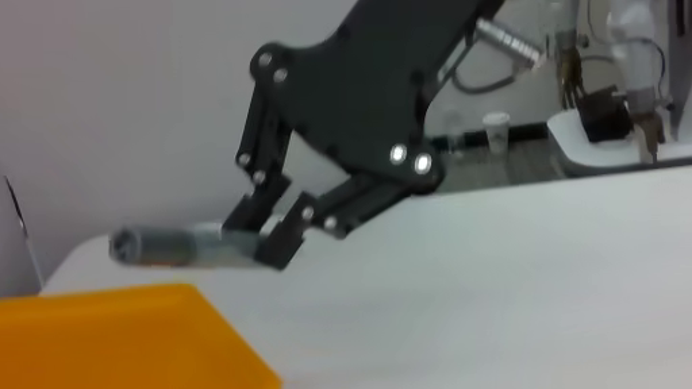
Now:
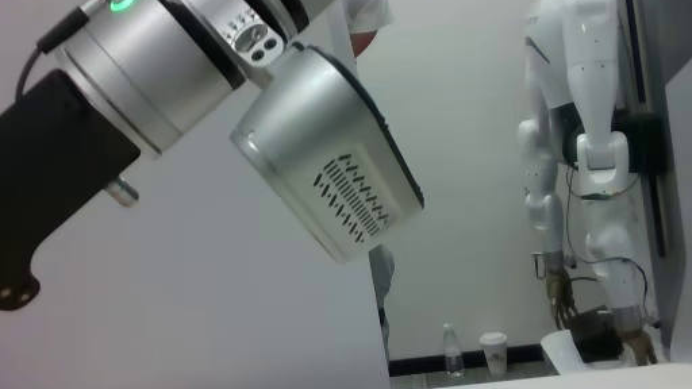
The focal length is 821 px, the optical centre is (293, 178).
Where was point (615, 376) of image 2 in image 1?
[668, 175]
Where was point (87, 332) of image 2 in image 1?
[123, 139]
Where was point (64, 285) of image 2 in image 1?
[95, 92]
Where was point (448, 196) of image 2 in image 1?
out of view
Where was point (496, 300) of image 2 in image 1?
[501, 81]
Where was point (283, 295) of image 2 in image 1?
hidden
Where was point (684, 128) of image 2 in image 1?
out of view
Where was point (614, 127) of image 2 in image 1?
out of view
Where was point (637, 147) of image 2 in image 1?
out of view
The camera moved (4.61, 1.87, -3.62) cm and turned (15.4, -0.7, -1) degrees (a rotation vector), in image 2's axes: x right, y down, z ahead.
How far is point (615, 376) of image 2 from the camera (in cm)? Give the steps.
Same point in image 1: (668, 175)
Lens distortion: small
Without the rotation = (668, 175) rotated by (-15.4, 0.7, 1) degrees = (693, 409)
Shift in x = 693 - 615 = 78 px
Pixels from centre = 693 - 293 = 400 px
Depth = (focal length * move right - pixels from centre * move ahead) / shift = (821 * 4.61 - 400 * (-3.62)) / 78 = (3784.81 - (-1448)) / 78 = 5232.81 / 78 = 67.1 cm
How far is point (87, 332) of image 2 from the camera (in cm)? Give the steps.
Same point in image 1: (123, 139)
Lens distortion: small
Without the rotation = (123, 139) rotated by (-15.4, 0.7, 1) degrees = (128, 360)
Shift in x = 128 - 87 = 41 px
Pixels from centre = 128 - 293 = -165 px
Depth = (focal length * move right - pixels from centre * move ahead) / shift = (821 * 4.61 - (-165) * (-3.62)) / 41 = (3784.81 - 597.3) / 41 = 3187.51 / 41 = 77.7 cm
